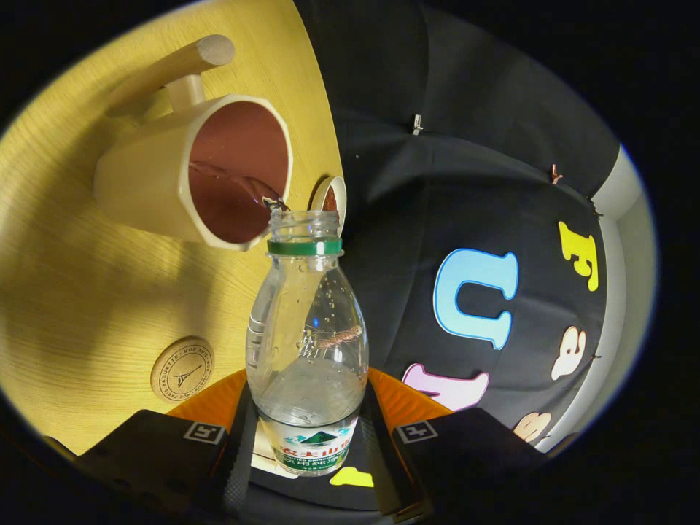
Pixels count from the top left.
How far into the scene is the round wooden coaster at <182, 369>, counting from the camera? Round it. about 8 inches
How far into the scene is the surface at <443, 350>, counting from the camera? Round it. about 22 inches
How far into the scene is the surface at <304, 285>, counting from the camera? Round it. about 4 inches
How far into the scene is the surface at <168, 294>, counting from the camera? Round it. about 7 inches
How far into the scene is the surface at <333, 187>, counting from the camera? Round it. about 22 inches
